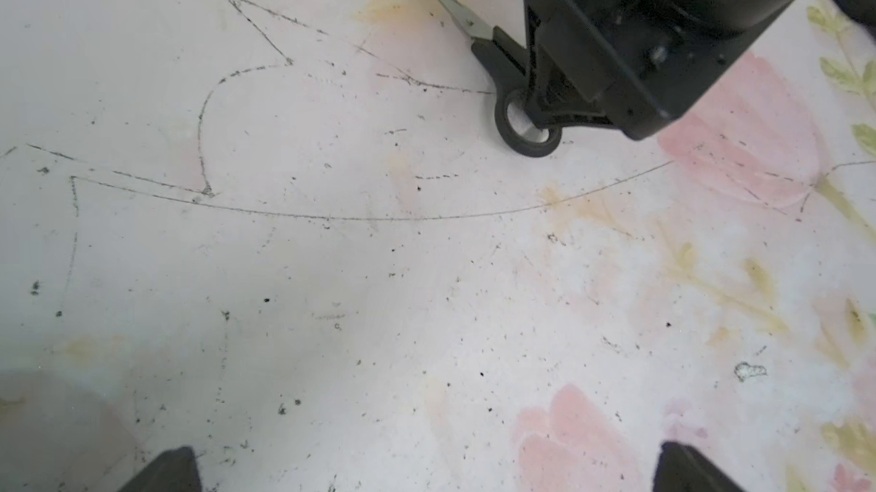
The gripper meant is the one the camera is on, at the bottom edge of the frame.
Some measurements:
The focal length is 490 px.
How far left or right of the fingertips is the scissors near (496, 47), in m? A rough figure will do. 0.03 m right
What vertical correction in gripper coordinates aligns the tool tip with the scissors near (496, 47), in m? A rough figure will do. 0.04 m up
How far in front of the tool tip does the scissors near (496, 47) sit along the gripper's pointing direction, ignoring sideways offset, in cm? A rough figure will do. 19 cm
